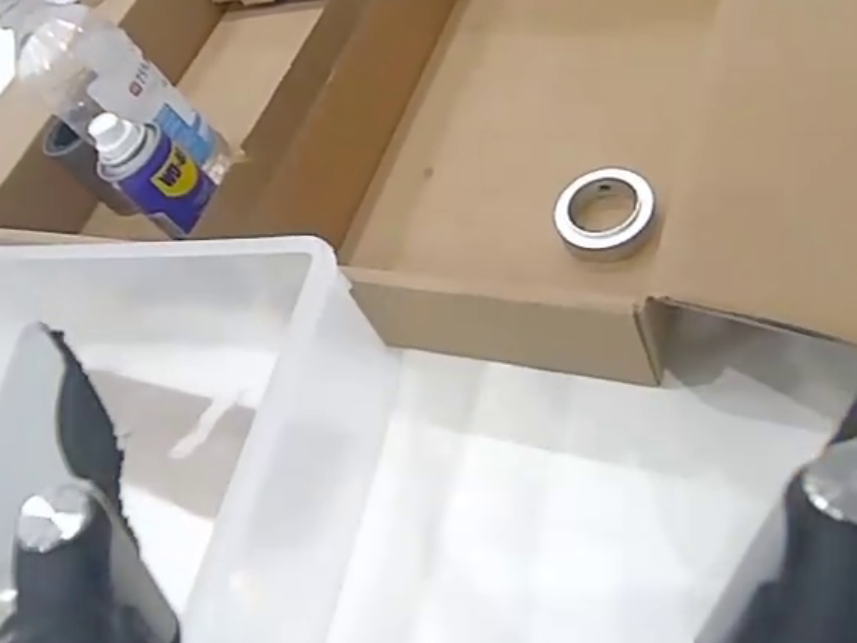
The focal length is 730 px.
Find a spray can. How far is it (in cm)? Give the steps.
Position in the image: (139, 158)
Opposite edges: (91, 122), (201, 210)
Apparent size = √((201 − 91)² + (210 − 122)²) = 141 px
Actual size ≈ 7.6 cm
Distance from the camera = focal length × actual size ÷ apparent size = 730 × 7.6 ÷ 141 = 39.3 cm
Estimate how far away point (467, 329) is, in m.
0.34
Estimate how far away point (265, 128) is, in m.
0.44
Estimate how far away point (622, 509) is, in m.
0.30
